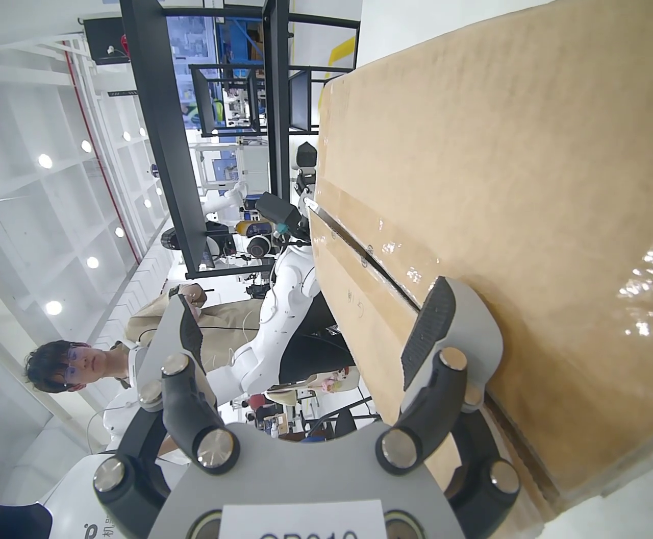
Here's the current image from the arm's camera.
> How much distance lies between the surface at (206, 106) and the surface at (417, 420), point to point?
Around 177.9 centimeters.
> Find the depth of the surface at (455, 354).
It's 7.4 centimeters away.
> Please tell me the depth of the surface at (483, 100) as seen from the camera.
The depth is 7.9 centimeters.
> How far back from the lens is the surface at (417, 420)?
The depth is 6.2 centimeters.
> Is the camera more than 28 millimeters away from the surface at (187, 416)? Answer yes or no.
Yes
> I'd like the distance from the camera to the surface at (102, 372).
Around 84.5 centimeters.
